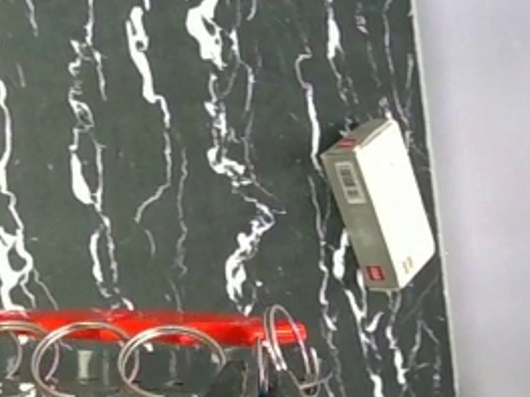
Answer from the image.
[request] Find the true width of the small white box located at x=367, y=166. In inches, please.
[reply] 2.5 inches
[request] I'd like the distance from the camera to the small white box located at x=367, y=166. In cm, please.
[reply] 54.7 centimeters
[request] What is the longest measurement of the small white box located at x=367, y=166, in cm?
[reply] 11.8 centimeters
